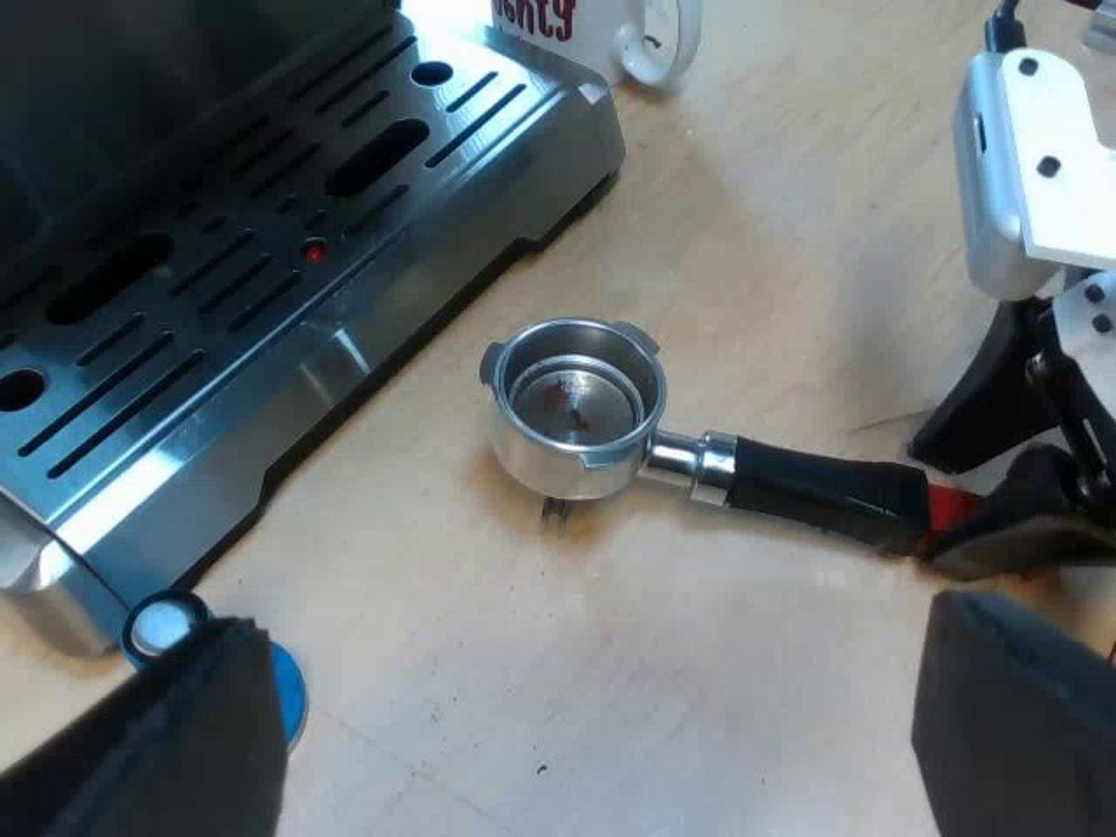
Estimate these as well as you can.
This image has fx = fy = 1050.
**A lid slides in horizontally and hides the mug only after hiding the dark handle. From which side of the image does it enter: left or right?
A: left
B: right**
B

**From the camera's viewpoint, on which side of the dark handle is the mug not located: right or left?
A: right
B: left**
A

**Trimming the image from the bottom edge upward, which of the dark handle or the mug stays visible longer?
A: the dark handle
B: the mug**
B

